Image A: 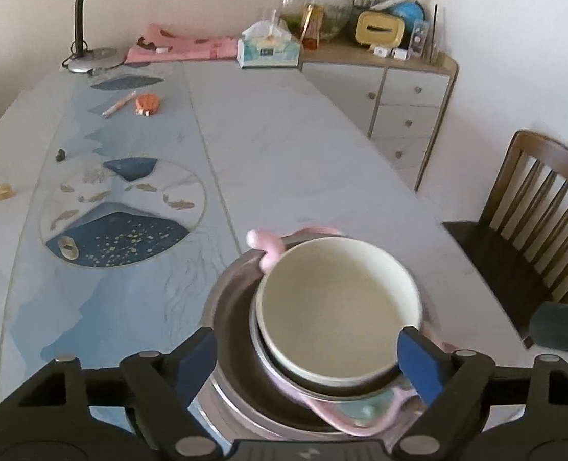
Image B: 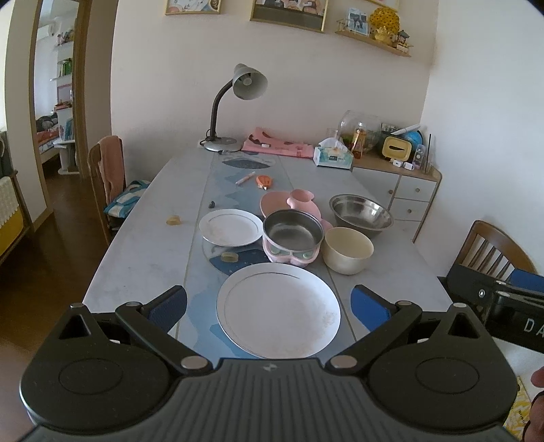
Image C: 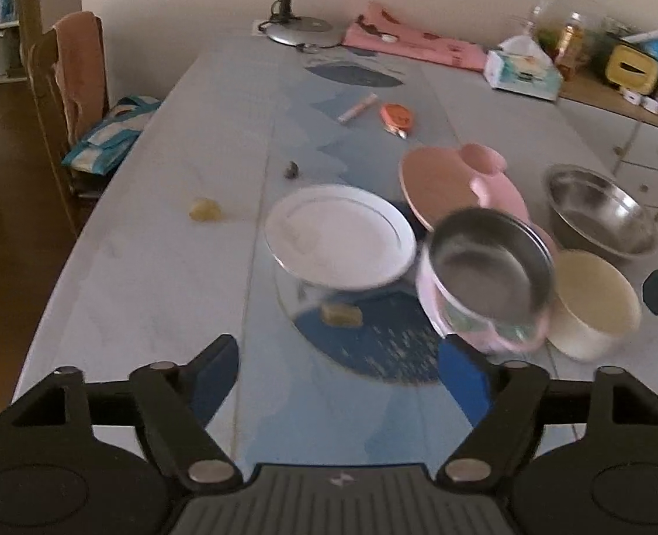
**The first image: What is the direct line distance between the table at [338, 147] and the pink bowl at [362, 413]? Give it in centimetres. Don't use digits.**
Fifty-four centimetres.

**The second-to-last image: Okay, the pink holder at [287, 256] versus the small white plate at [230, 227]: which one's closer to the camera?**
The pink holder.

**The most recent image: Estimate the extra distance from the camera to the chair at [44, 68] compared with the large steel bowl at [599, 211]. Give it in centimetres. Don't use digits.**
Twenty-one centimetres.

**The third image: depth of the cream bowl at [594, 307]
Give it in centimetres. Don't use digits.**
Forty centimetres.

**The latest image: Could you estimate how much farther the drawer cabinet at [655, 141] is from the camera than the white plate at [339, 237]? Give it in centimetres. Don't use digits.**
Forty-eight centimetres.

